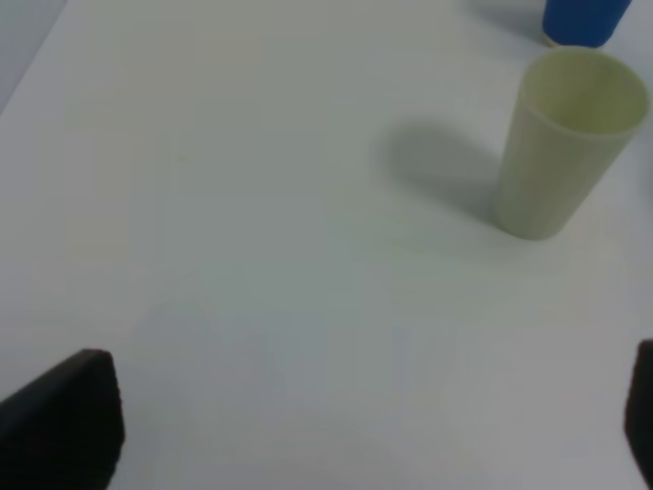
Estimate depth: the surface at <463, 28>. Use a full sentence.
From where the picture was taken, the surface at <463, 28> is about 22.2 in away.

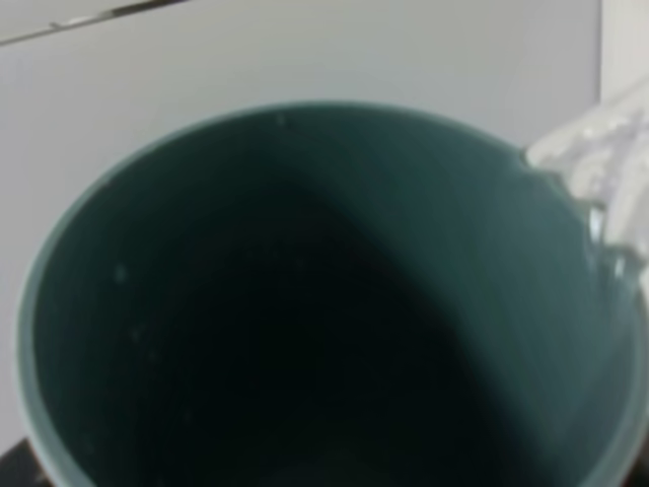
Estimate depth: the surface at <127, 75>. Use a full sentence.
From where the picture was taken, the surface at <127, 75> is about 13.9 in away.

